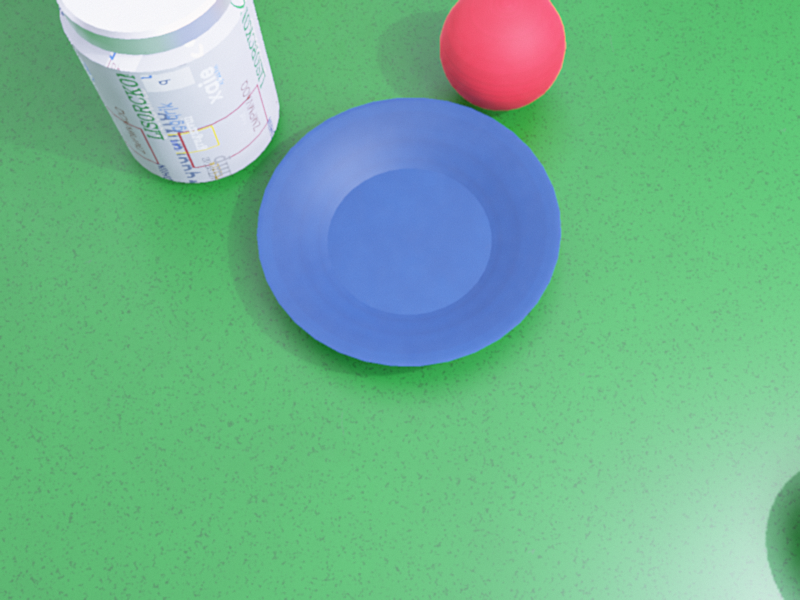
Operator: In this picture, how far from the camera is the plate near (409, 231)? No need to be exact.
Robot: Approximately 48cm
Operator: In this picture, how far from the camera is the ball near (502, 51)? No need to be exact.
Robot: Approximately 46cm
Operator: I'm wondering how far the ball near (502, 51) is from the plate near (409, 231). No need to be exact.
Robot: Approximately 10cm
Operator: Edge to edge, how wide is the plate near (409, 231)? No need to be exact.
Robot: Approximately 15cm
